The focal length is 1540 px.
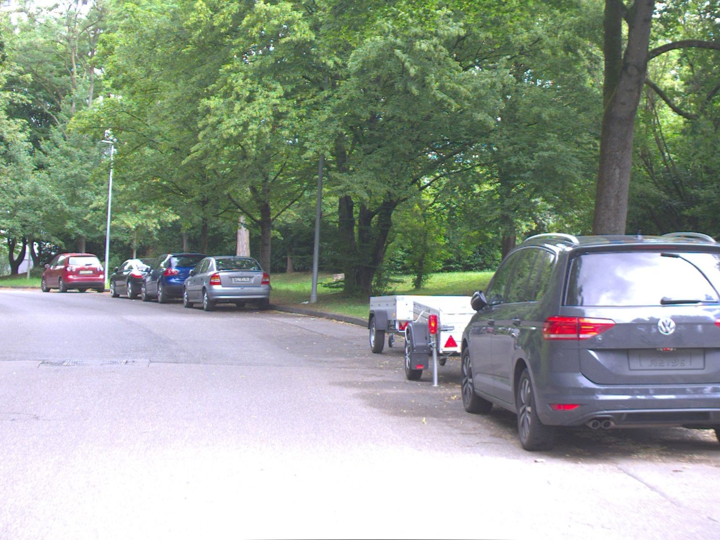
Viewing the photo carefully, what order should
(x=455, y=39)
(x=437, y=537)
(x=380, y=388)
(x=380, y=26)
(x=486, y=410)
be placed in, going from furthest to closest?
(x=455, y=39) > (x=380, y=26) > (x=380, y=388) > (x=486, y=410) > (x=437, y=537)

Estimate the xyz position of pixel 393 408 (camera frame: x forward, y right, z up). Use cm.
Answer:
(1479, 32, -132)

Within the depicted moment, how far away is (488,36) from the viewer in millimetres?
35887

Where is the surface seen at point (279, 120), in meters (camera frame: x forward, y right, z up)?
(35.53, -1.85, 3.43)

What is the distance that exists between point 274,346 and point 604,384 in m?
13.6

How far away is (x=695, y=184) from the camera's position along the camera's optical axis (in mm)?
40752

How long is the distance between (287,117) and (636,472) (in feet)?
84.0

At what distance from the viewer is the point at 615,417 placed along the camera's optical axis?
10.8 metres

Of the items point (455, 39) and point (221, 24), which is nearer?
point (455, 39)

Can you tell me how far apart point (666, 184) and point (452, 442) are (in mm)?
27517

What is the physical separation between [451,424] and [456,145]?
26.1 meters

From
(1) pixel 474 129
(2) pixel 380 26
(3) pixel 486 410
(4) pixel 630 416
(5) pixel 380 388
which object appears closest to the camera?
(4) pixel 630 416

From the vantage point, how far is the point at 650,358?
35.8 ft

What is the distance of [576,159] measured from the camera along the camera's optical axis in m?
35.8

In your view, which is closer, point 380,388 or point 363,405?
point 363,405

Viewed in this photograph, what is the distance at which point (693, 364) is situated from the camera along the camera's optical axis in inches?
430

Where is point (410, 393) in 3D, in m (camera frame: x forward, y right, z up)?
(16.46, 0.54, -1.31)

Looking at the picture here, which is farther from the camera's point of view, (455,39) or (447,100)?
(447,100)

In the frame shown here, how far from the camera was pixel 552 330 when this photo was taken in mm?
11269

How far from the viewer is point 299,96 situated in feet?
121

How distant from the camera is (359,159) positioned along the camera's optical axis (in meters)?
41.0

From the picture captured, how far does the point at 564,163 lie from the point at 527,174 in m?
0.96

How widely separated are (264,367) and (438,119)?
860 inches
